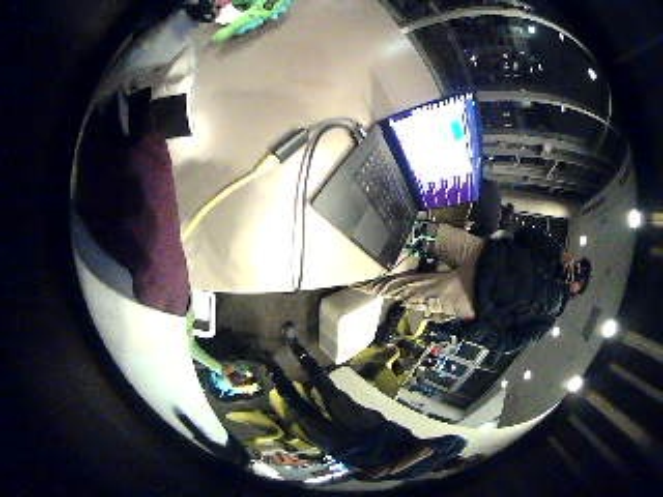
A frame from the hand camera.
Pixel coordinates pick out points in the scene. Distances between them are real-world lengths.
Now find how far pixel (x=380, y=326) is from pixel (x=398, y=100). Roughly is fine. approx. 2.63m
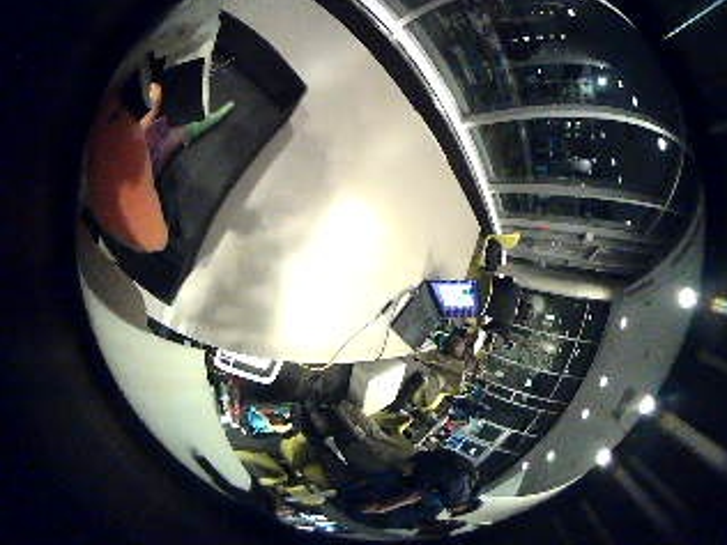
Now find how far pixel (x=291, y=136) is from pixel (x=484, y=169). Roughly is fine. approx. 2.63m
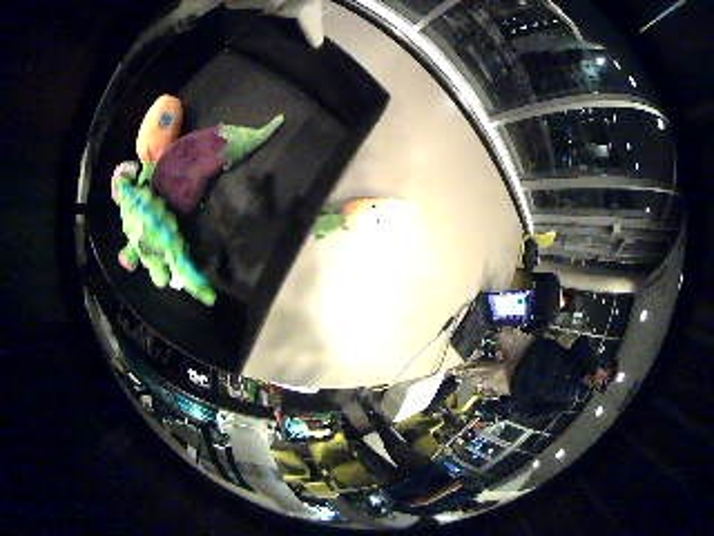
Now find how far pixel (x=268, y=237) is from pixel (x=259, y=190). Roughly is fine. approx. 0.08m
